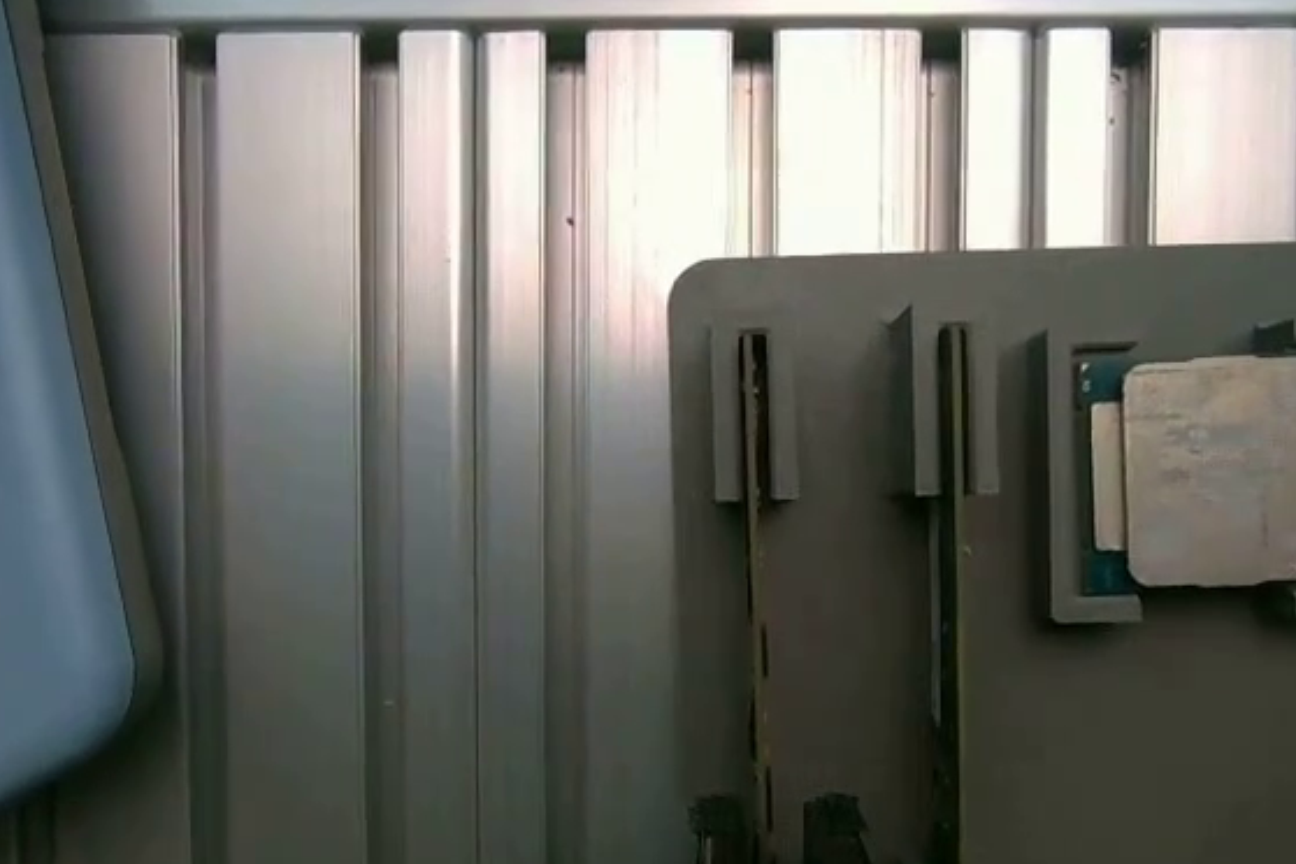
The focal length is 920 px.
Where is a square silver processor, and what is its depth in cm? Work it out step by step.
Position in the image: (1234, 456)
Opposite edges: (1232, 359), (1237, 584)
Size in the image = √((1237 − 1232)² + (584 − 359)²) = 225 px
Physical size ≈ 4.3 cm
Distance from the camera = focal length × physical size / size in the image = 920 × 4.3 / 225 = 17.6 cm
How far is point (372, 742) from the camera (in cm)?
19.9
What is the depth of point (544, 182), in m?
0.196
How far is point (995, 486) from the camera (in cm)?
16.4
